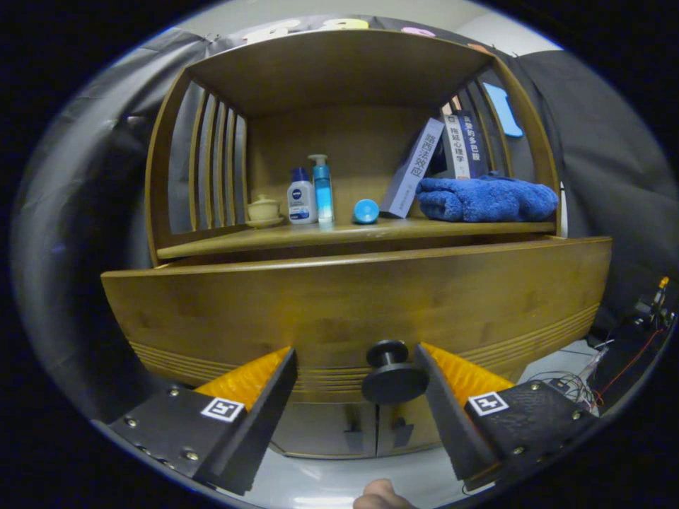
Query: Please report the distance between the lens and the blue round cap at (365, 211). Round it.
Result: roughly 11 in
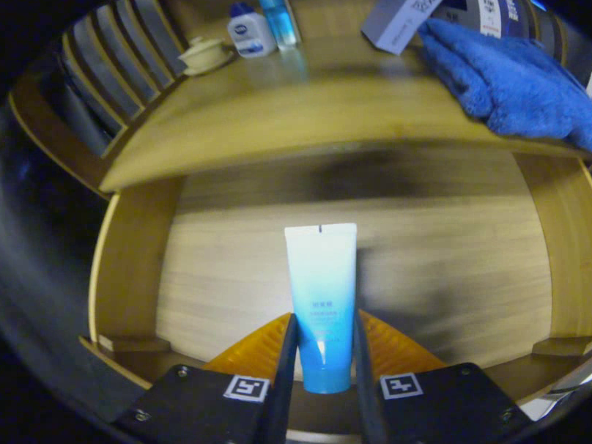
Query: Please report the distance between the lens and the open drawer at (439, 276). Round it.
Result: roughly 8 in
